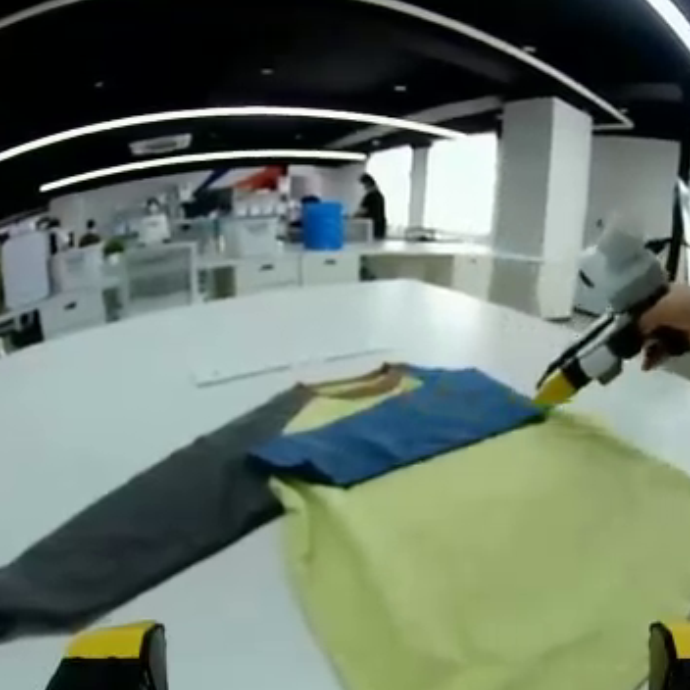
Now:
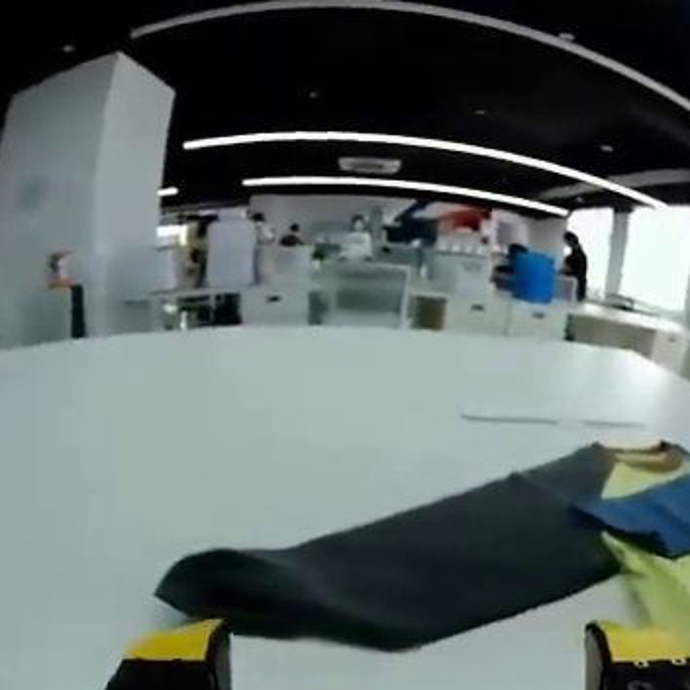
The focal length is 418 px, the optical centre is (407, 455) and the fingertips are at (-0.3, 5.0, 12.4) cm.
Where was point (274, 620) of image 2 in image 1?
out of view
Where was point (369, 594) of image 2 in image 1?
[62, 585]
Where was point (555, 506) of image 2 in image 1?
[230, 458]
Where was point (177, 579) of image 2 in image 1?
out of view
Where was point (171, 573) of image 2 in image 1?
out of view
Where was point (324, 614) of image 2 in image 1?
[29, 612]
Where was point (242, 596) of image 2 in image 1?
out of view
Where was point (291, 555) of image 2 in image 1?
[9, 568]
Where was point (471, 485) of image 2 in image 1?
[160, 458]
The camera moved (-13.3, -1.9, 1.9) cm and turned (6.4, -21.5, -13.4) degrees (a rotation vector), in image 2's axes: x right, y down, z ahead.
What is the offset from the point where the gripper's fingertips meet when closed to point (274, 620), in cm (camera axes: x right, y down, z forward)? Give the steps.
Match in image 1: out of view, so can't triangulate
Estimated depth ~ 21.6 cm
Right of the camera ~ -7.6 cm
Down from the camera ~ 9.4 cm
From the fingertips = (right, down, depth) - fingertips = (-7.6, 9.4, 21.6) - (-0.3, 5.0, 12.4) = (-7.3, 4.4, 9.2) cm
If I closed now, would that point be between the fingertips? no
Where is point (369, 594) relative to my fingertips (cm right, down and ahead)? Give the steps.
Match in image 1: (62, 585)
Lens distortion: too large to triangulate
Estimated depth ~ 23.9 cm
Right of the camera ~ -2.3 cm
Down from the camera ~ 8.3 cm
From the fingertips = (right, down, depth) - fingertips = (-2.3, 8.3, 23.9) - (-0.3, 5.0, 12.4) = (-2.0, 3.3, 11.5) cm
If I closed now, would that point be between the fingertips? no
